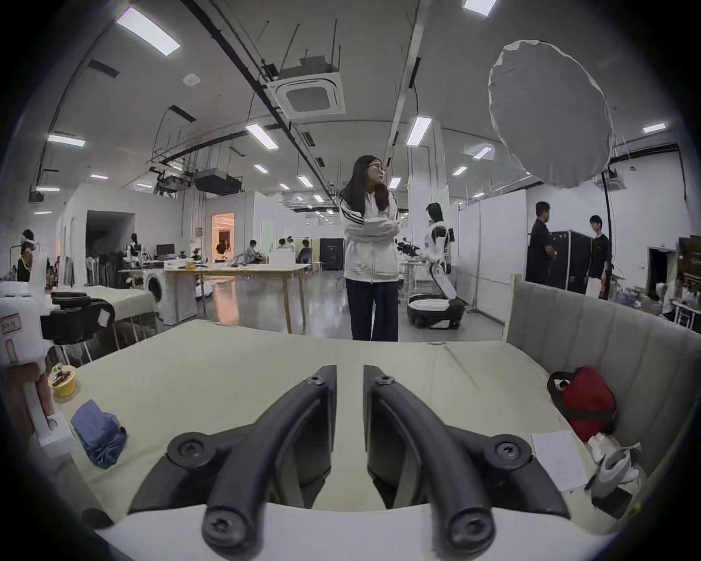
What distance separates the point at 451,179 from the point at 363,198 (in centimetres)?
703.9

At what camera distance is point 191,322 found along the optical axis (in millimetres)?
1132

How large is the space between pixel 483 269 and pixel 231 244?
7.41 meters

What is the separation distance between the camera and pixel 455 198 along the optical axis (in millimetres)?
6693

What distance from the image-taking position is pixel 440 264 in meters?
2.40

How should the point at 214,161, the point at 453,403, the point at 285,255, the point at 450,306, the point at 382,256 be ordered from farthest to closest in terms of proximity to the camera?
1. the point at 214,161
2. the point at 450,306
3. the point at 285,255
4. the point at 382,256
5. the point at 453,403

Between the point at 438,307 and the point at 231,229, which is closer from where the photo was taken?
the point at 438,307

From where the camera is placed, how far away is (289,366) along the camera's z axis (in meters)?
0.77

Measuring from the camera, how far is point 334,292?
4581 mm

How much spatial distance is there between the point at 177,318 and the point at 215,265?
95.1 centimetres

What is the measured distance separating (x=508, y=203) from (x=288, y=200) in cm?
727.4

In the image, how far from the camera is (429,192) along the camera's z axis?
526.3cm

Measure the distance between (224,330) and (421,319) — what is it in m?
2.09

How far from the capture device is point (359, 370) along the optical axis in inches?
30.44

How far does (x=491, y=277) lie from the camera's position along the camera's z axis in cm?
262.8

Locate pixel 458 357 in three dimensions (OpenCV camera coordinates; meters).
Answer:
(0.497, 0.351, 0.836)

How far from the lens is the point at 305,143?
6.07 meters

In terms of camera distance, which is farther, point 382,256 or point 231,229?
point 231,229

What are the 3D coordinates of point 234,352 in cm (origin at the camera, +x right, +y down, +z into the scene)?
(-53.8, 33.4, 83.1)

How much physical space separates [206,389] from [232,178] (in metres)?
7.42

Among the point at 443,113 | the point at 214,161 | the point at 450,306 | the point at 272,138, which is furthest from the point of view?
the point at 214,161

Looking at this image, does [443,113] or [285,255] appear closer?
[285,255]

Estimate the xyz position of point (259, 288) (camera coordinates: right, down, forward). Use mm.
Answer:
(-2362, 189, 5035)
